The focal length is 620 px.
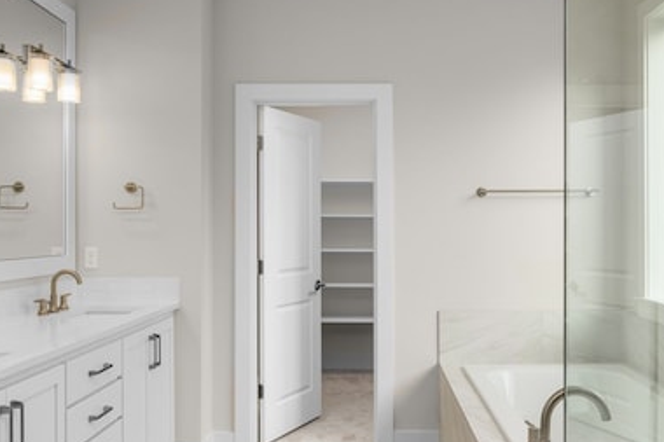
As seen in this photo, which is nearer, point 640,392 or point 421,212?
point 640,392

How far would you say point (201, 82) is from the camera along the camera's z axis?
3.44 metres

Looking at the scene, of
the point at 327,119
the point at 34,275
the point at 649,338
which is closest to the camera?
the point at 649,338

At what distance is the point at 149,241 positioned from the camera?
346 cm

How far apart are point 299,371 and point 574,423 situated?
264 centimetres

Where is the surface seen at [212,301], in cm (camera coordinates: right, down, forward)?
(-67, 46, 358)

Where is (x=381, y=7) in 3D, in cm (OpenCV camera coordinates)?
(30, -123, 357)

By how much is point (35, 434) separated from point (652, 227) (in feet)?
6.21

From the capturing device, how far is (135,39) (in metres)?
3.50

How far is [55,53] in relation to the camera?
3335 millimetres

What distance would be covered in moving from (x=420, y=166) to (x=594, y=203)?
2118 mm

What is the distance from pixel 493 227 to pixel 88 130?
2309mm

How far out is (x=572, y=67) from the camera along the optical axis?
1.62 m

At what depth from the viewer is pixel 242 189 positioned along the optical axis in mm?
3599

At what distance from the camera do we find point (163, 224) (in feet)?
11.3

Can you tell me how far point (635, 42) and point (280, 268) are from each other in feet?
9.38

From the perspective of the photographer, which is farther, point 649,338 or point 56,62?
point 56,62

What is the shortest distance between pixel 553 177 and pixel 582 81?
2032 millimetres

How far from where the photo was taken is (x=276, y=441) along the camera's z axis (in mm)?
3763

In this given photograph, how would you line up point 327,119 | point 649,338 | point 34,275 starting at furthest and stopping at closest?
point 327,119, point 34,275, point 649,338

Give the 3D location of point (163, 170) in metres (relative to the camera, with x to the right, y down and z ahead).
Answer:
(-0.90, -0.27, 3.46)

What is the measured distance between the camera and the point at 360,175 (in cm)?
560
